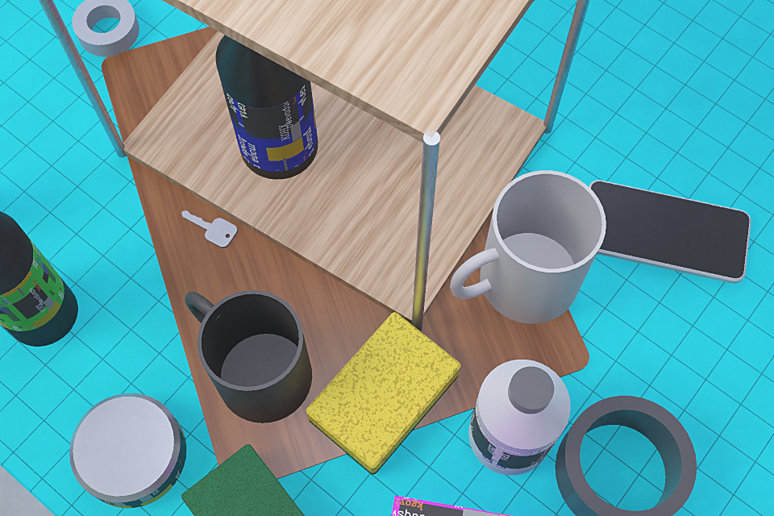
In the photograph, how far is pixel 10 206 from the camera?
0.881 m

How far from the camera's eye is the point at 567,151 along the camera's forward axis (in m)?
0.902

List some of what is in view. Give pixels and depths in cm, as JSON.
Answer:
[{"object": "bottle", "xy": [518, 416], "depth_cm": 68.5}]

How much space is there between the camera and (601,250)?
855mm

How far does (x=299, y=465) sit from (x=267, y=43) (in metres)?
0.362

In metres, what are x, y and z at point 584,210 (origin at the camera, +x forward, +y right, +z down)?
(0.781, 0.155, -0.037)

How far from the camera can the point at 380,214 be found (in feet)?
2.833

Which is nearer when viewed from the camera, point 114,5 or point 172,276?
point 172,276

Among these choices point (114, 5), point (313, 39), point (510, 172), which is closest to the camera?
point (313, 39)

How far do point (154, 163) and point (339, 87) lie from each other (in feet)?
1.225

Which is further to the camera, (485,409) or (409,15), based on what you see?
(485,409)

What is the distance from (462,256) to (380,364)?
12.8 cm

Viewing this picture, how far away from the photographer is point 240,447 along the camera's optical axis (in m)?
0.794

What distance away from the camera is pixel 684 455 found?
74.5 centimetres

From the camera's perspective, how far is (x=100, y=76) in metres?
0.935

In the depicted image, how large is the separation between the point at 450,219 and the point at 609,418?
0.706 ft

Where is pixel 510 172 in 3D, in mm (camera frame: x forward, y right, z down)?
(880, 109, -76)

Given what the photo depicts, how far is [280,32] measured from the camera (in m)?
0.572
